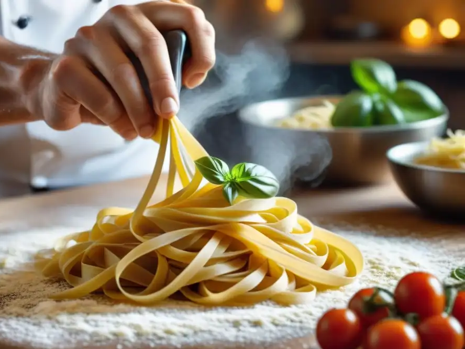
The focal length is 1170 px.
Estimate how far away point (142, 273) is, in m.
0.834
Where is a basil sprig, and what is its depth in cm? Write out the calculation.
Position in the image: (384, 98)
Opposite edges: (344, 97), (441, 100)
Span in pixels = sqrt((441 - 344)^2 + (100 - 97)^2) = 97 px
Real span: about 9.4 cm
Depth = focal length * real span / span in pixels = 1170 * 9.4 / 97 = 113.4 cm
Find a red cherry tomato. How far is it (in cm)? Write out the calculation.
Position in the image: (392, 345)
Opposite edges: (363, 344), (420, 345)
Span in pixels = sqrt((420 - 363)^2 + (345 - 344)^2) = 57 px
Real span: about 3.3 cm
Depth = focal length * real span / span in pixels = 1170 * 3.3 / 57 = 67.7 cm
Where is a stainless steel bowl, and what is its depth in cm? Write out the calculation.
Position in the image: (343, 140)
Opposite edges: (243, 124), (442, 134)
Span in pixels = sqrt((442 - 243)^2 + (134 - 124)^2) = 199 px
Real span: about 18.8 cm
Depth = focal length * real span / span in pixels = 1170 * 18.8 / 199 = 110.5 cm
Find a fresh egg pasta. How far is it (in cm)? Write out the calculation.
Position in the image: (201, 243)
Opposite edges: (41, 254), (360, 254)
Span in pixels = 360 - 41 = 319 px
Real span: about 23.0 cm
Depth = focal length * real span / span in pixels = 1170 * 23.0 / 319 = 84.4 cm
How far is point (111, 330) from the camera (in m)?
0.757
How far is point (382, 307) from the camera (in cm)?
70.1
